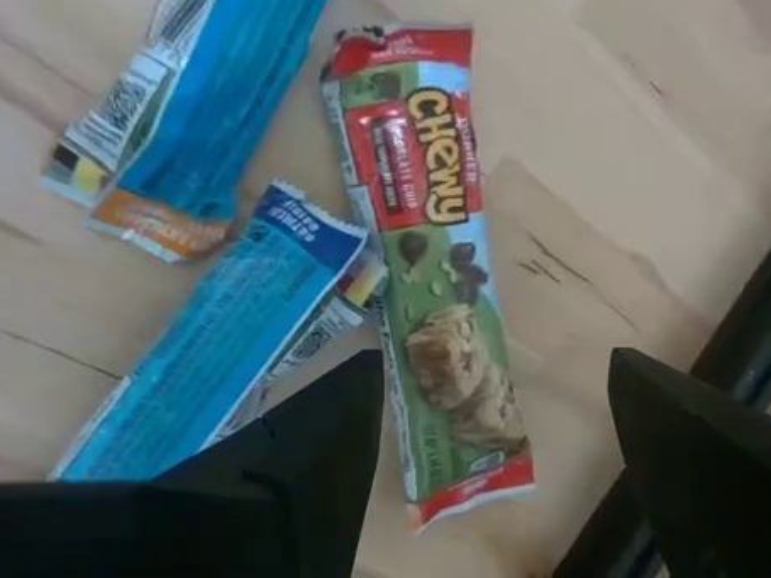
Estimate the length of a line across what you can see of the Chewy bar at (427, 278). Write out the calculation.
Real size: about 13.7 cm
Edges: (392, 26), (461, 511)
Size in pixels = sqrt((461 - 392)^2 + (511 - 26)^2) = 490 px
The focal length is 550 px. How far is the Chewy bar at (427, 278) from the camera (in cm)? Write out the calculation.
Distance = focal length * real size / size in pixels = 550 * 13.7 / 490 = 15.4 cm
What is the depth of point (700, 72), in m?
0.18
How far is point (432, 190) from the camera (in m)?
0.14
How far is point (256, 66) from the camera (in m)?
0.12
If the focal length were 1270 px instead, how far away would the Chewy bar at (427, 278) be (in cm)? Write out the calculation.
Distance = focal length * real size / size in pixels = 1270 * 13.7 / 490 = 35.5 cm
